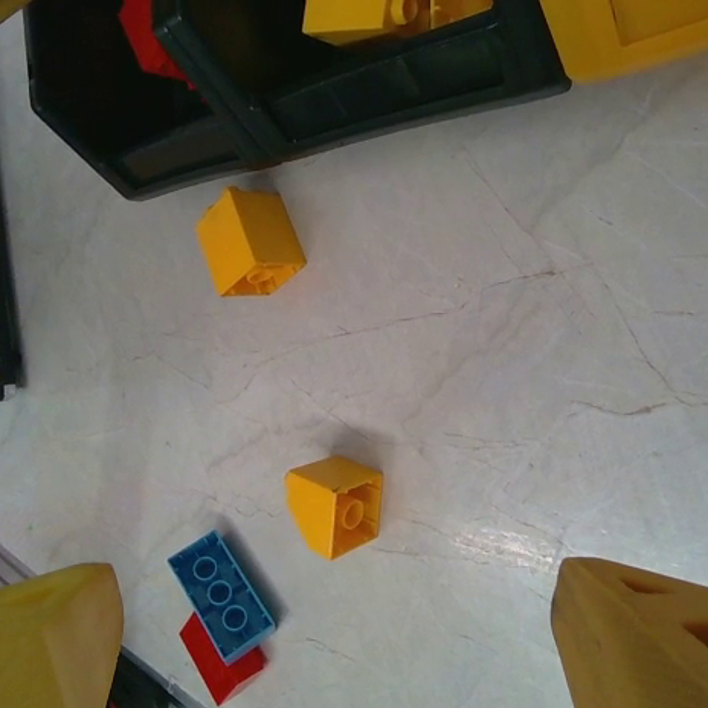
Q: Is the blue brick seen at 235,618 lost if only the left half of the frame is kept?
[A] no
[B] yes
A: A
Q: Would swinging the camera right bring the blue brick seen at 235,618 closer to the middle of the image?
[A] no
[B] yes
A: A
